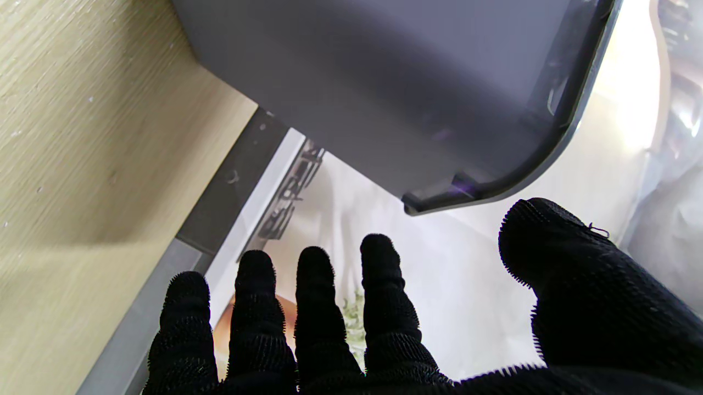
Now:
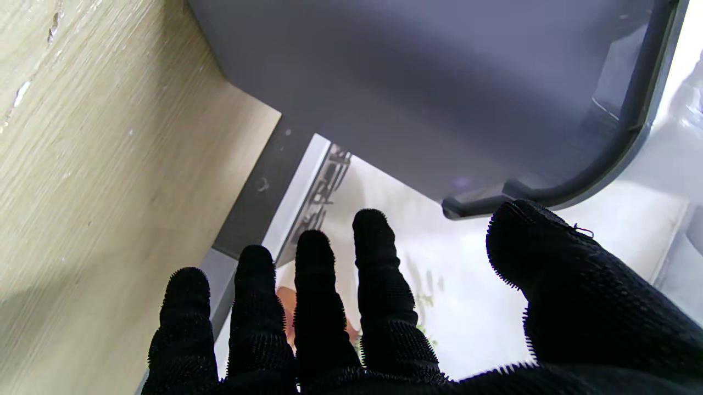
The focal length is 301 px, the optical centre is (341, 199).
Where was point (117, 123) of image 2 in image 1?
[76, 88]
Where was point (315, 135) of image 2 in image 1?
[290, 130]
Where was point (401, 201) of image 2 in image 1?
[369, 200]
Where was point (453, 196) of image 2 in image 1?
[412, 192]
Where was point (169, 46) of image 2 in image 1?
[138, 17]
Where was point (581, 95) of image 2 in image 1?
[520, 93]
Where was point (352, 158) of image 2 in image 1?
[325, 156]
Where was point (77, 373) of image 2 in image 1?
[15, 353]
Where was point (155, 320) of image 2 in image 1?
[108, 307]
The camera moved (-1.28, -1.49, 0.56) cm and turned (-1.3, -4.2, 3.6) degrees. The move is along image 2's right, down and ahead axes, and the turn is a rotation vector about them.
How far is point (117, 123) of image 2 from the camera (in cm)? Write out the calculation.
Same point in image 1: (76, 88)
Lens distortion: small
Corrected for the turn = (76, 88) rotated by (1.3, 4.2, -3.6) degrees = (105, 102)
Shift in y = 102 - 123 = -21 px
Pixels from centre = 102 - 199 = -97 px
Depth = (focal length * move down - pixels from centre * move ahead) / shift = (301 * (-1.49) - (-97) * 0.56) / (-21) = (-448.49 - (-54.32)) / (-21) = -394.17 / (-21) = 18.8 cm
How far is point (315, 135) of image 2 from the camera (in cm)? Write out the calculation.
Same point in image 1: (290, 130)
Lens distortion: small
Corrected for the turn = (290, 130) rotated by (1.3, 4.2, -3.6) degrees = (308, 126)
Shift in y = 126 - 135 = -9 px, too small to triangulate
Depth ≈ 52.1 cm
